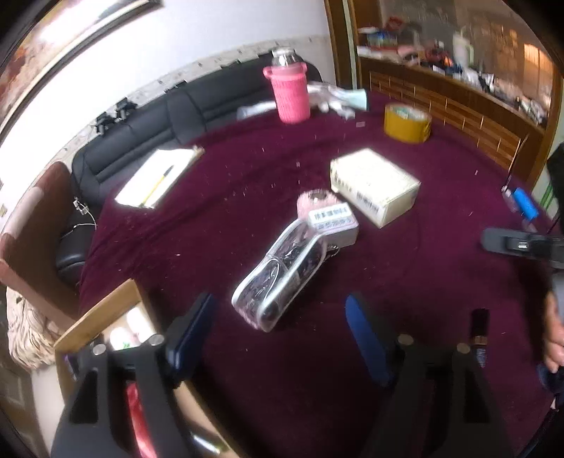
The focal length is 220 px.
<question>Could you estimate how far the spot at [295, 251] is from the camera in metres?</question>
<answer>approximately 0.165 m</answer>
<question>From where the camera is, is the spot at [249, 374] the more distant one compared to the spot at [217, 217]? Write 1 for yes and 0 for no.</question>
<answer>0</answer>
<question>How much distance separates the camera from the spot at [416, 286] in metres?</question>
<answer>approximately 0.192 m</answer>
